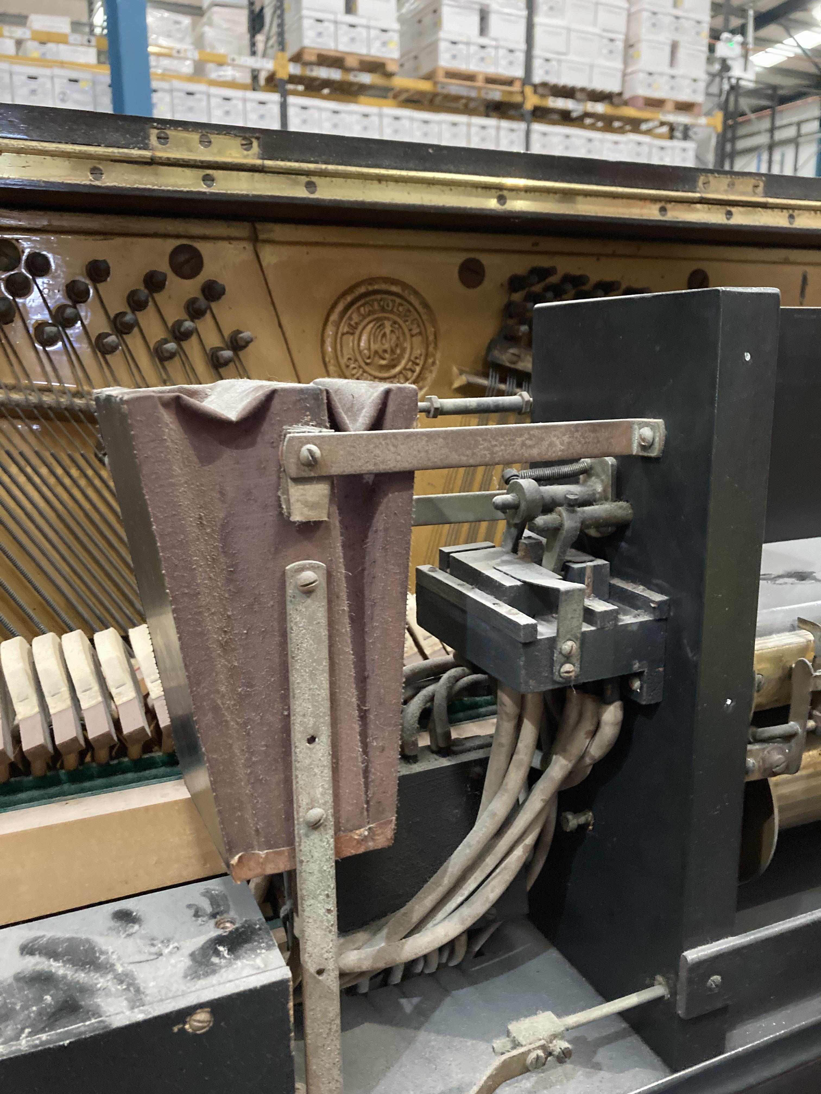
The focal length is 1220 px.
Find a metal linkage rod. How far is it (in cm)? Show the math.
Pixel: (476, 405)
Edge pixels: (419, 408), (532, 403)
Apparent size = sqrt((532 - 419)**2 + (408 - 403)**2) = 113 px
True size ~ 5.2 cm
Depth = focal length * true size / apparent size = 1220 * 5.2 / 113 = 56.1 cm
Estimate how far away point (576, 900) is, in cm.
57.7
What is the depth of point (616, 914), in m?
0.549
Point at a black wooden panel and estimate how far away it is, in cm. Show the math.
Pixel: (711, 628)
Edge pixels: (657, 1049), (684, 294)
Apparent size = sqrt((684 - 657)**2 + (1049 - 294)**2) = 755 px
True size ~ 31.3 cm
Depth = focal length * true size / apparent size = 1220 * 31.3 / 755 = 50.6 cm
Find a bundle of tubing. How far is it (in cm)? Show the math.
Pixel: (490, 837)
Edge pixels: (363, 990), (593, 697)
Apparent size = sqrt((593 - 363)**2 + (990 - 697)**2) = 372 px
True size ~ 16.0 cm
Depth = focal length * true size / apparent size = 1220 * 16.0 / 372 = 52.5 cm
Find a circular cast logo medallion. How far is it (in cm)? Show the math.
Pixel: (381, 334)
Edge pixels: (325, 318), (437, 350)
Apparent size = sqrt((437 - 325)**2 + (350 - 318)**2) = 116 px
True size ~ 9.2 cm
Depth = focal length * true size / apparent size = 1220 * 9.2 / 116 = 96.8 cm
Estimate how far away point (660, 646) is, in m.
0.507
